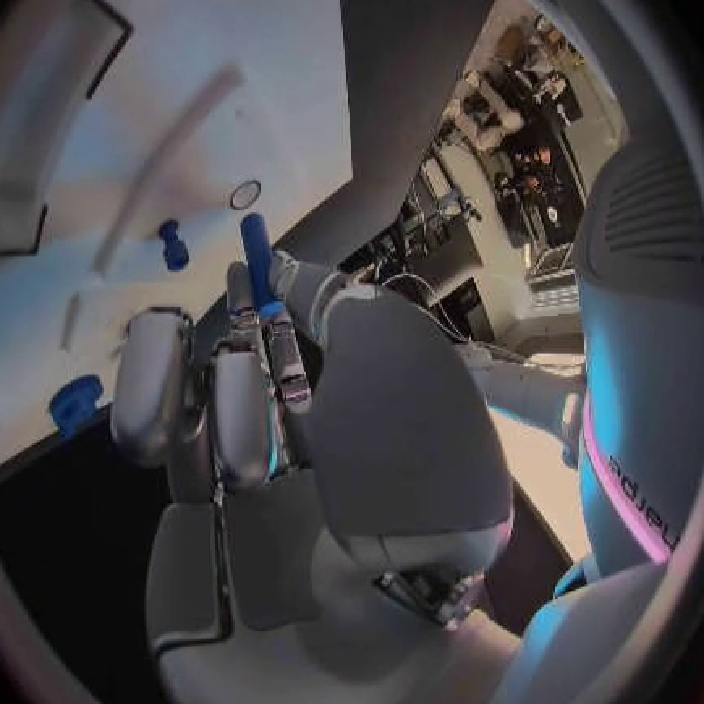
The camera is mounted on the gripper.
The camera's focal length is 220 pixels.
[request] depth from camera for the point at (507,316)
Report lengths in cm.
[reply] 255.6cm.
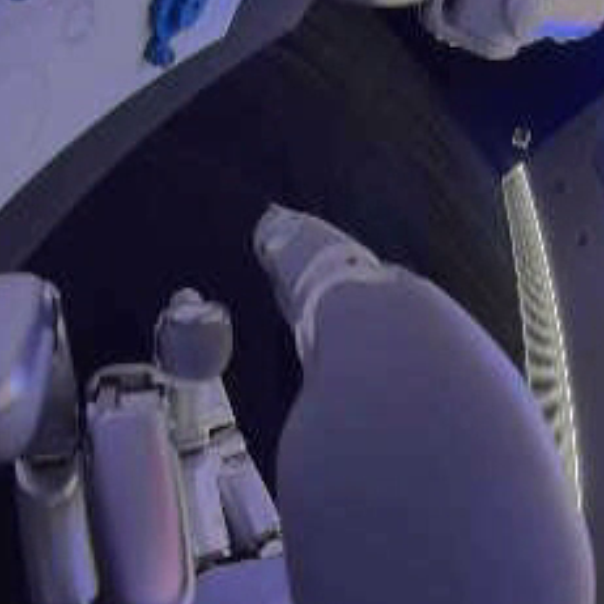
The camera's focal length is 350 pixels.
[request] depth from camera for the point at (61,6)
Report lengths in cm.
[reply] 13.5cm.
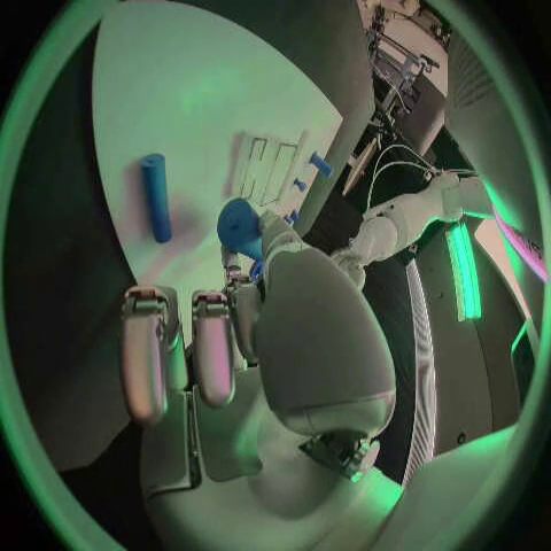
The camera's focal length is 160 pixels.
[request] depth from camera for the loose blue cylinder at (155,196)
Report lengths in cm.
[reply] 7.1cm.
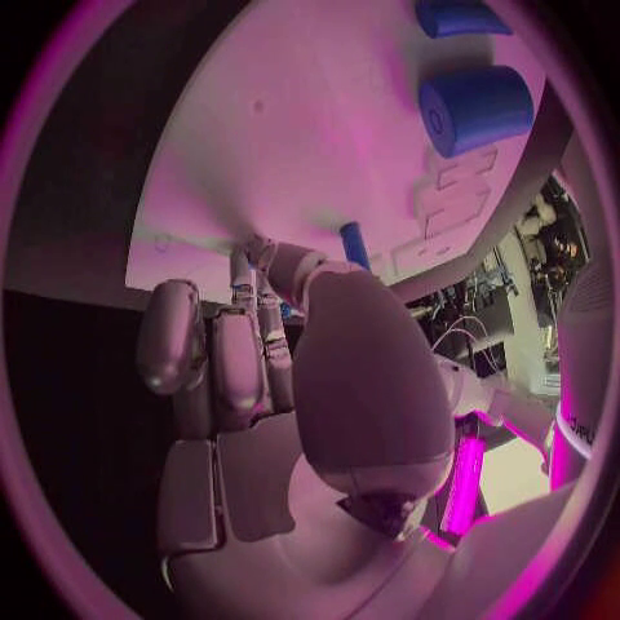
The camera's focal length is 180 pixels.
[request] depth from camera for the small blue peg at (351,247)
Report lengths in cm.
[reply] 12.1cm.
